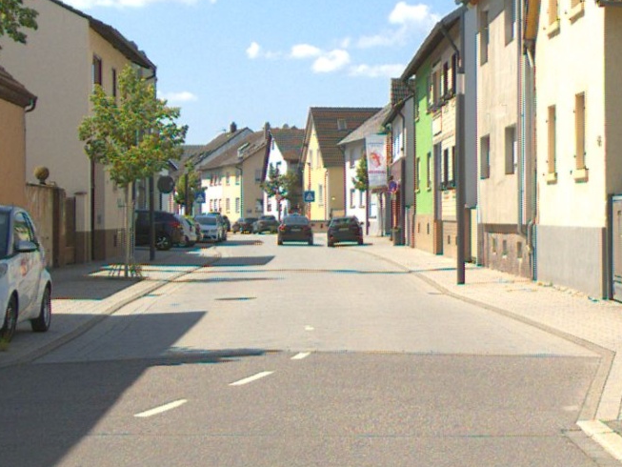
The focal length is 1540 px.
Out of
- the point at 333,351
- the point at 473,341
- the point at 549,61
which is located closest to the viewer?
the point at 333,351

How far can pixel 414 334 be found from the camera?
60.5ft

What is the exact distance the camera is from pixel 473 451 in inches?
390

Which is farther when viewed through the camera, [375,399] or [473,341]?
[473,341]

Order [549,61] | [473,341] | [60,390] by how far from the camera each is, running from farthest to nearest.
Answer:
[549,61] → [473,341] → [60,390]

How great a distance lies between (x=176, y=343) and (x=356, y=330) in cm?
228

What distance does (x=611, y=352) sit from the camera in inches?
629

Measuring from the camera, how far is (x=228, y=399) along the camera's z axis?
1270 centimetres

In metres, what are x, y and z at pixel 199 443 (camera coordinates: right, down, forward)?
(-0.74, 1.33, 10.26)

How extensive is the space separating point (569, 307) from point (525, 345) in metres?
6.49

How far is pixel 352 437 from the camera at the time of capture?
1067 centimetres

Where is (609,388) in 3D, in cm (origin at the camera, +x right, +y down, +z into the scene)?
(257, 127, 1315)

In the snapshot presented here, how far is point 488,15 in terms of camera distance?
41.5 meters

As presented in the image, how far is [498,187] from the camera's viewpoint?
124 feet

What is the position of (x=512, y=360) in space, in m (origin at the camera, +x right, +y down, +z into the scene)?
(2.02, 1.21, 15.30)

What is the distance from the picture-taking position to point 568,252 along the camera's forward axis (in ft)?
95.5

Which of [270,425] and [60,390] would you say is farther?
[60,390]

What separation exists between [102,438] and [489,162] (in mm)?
31639

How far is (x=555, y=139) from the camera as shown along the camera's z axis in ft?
103

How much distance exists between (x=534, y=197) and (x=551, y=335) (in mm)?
15318

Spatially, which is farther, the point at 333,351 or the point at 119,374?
the point at 333,351

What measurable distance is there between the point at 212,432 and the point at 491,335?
25.1 feet

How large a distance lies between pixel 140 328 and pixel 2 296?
9.77ft
